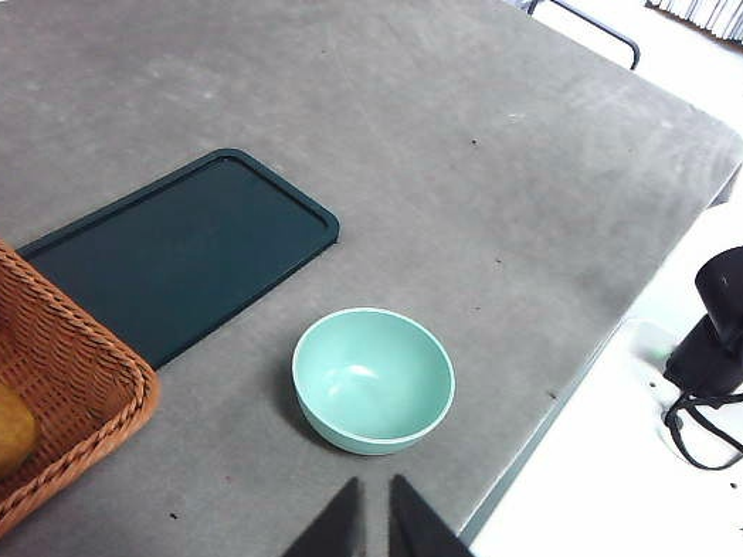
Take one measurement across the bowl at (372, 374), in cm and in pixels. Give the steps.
Real span ~ 11.5 cm
Edges: (351, 310), (397, 450)
Span in pixels = sqrt((397 - 351)**2 + (450 - 310)**2) = 147 px
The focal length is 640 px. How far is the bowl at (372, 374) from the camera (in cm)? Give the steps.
Depth = focal length * real span / span in pixels = 640 * 11.5 / 147 = 50.1 cm
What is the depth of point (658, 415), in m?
0.562
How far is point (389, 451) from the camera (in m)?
0.474
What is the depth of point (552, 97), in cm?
87.3
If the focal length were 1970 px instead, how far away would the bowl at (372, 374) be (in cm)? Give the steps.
Depth = focal length * real span / span in pixels = 1970 * 11.5 / 147 = 154.1 cm
